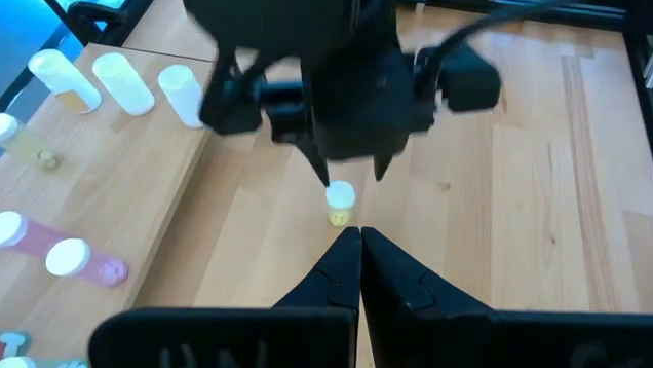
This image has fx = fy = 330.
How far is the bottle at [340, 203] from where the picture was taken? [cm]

approximately 30.1 cm

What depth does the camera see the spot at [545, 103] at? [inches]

approximately 16.8 in

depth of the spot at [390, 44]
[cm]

approximately 17.2 cm

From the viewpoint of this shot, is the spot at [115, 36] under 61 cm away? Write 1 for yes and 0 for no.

1

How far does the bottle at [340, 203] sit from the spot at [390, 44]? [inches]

approximately 6.2 in

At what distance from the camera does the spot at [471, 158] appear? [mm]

approximately 391 mm

